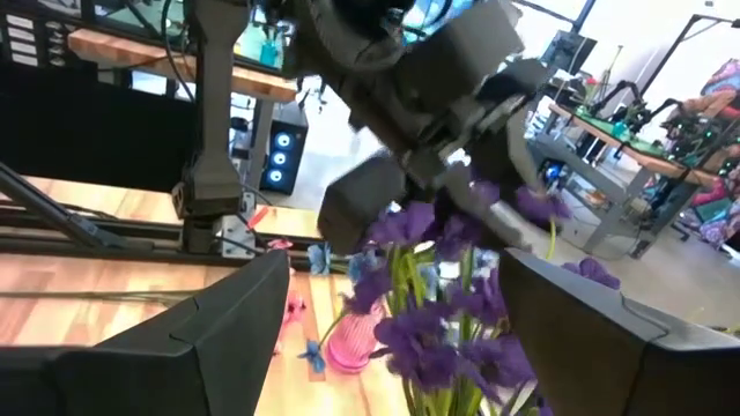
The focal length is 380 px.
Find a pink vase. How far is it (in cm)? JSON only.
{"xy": [350, 342], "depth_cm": 49.3}
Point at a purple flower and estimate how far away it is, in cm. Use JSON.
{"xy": [409, 218], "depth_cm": 20.0}
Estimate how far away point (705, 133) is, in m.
2.804
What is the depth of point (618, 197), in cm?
284.8
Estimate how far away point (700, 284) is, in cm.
310.6
